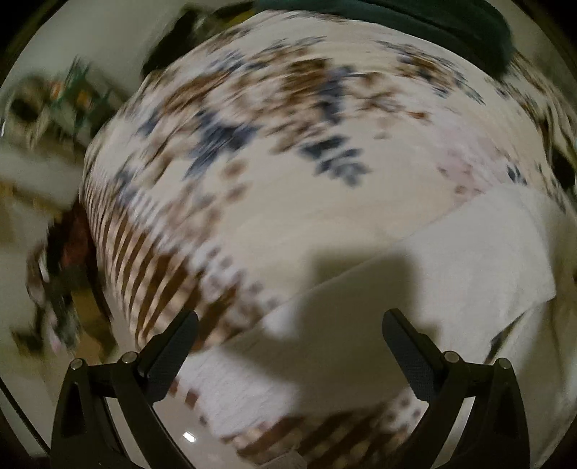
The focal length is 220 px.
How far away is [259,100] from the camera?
0.799 ft

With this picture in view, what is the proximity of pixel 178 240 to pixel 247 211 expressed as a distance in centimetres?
7.8

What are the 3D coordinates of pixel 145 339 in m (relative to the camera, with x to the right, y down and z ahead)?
(-0.155, 0.099, 0.181)

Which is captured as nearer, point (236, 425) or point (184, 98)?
point (236, 425)

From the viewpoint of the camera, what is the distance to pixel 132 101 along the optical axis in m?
0.351

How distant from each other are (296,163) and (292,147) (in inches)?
0.88

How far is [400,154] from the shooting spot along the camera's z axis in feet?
0.643

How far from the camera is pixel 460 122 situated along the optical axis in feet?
0.663

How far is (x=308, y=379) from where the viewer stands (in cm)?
14.2

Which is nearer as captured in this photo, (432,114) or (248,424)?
(248,424)

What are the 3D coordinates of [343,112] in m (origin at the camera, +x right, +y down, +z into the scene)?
(0.059, -0.153, 0.219)

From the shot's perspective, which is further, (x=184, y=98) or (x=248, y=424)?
(x=184, y=98)

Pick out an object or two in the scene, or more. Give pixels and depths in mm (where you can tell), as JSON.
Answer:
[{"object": "cloth", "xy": [468, 260], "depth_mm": 150}, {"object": "bedspread", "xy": [288, 152], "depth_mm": 211}, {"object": "dark green garment", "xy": [414, 21]}]

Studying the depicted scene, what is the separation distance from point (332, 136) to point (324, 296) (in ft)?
0.524

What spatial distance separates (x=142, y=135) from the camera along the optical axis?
277 millimetres

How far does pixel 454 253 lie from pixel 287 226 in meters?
0.150

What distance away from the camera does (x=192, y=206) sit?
0.210 meters

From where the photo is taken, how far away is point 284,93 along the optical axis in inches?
9.49
